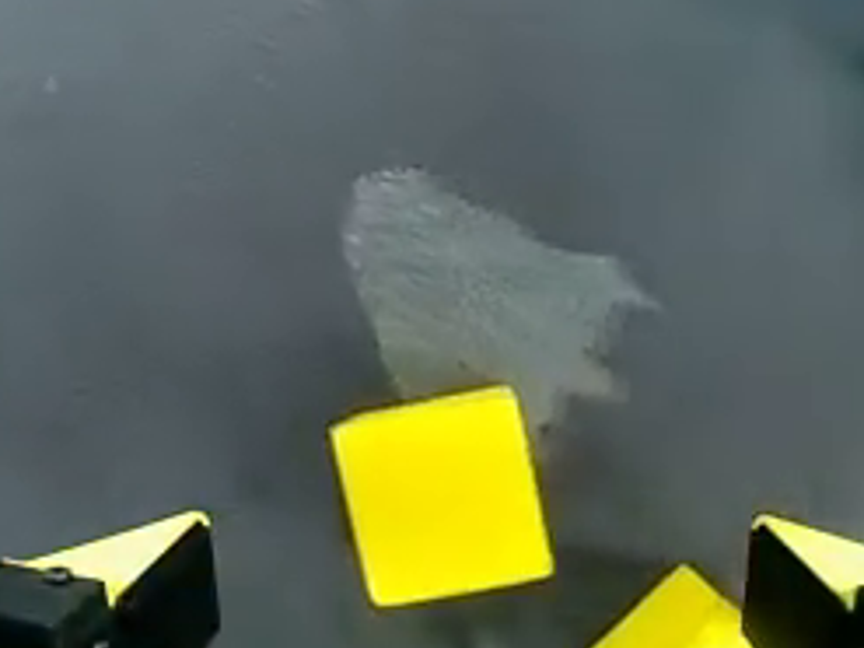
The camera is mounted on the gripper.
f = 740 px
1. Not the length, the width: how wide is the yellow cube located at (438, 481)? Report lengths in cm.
Roughly 3.0 cm.
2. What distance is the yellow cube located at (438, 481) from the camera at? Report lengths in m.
0.113 m, roughly.
